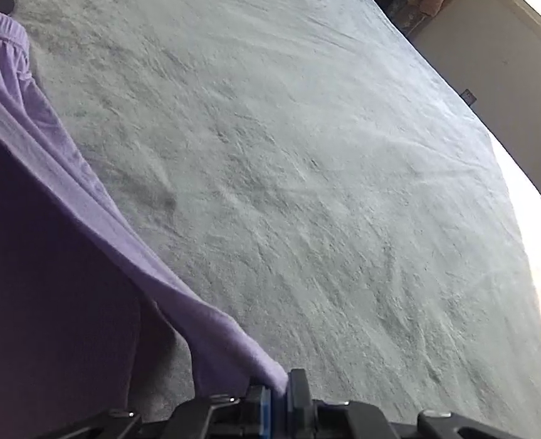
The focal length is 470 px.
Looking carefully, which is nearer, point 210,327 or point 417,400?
point 210,327

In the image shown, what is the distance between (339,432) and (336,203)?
427 millimetres

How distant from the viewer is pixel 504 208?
3.015 feet

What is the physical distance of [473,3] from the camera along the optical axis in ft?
7.433

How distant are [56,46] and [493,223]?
76.0 centimetres

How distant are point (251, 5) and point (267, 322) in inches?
26.53

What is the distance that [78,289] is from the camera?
26.2 cm

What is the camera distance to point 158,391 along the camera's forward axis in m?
0.253

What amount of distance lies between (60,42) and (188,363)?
0.342 meters

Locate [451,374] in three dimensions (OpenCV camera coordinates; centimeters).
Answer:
(18.5, 15.5, 43.0)

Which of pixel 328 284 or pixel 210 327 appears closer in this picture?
pixel 210 327

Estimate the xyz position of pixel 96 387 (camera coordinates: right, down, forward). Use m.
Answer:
(-0.096, 0.090, 0.230)

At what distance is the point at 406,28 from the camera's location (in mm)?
2446

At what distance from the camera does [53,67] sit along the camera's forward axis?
0.385 m

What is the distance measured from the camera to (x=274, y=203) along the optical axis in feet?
1.451

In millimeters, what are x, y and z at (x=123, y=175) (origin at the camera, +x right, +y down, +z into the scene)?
(-113, -36, 349)

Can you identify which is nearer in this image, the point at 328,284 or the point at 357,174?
the point at 328,284

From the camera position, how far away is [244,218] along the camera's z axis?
402mm

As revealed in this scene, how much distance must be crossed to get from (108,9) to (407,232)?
0.461m

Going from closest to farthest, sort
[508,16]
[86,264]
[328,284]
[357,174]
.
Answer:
1. [86,264]
2. [328,284]
3. [357,174]
4. [508,16]

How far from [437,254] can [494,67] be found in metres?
2.169

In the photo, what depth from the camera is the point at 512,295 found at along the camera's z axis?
25.77 inches

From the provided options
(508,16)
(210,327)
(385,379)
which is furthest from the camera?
(508,16)
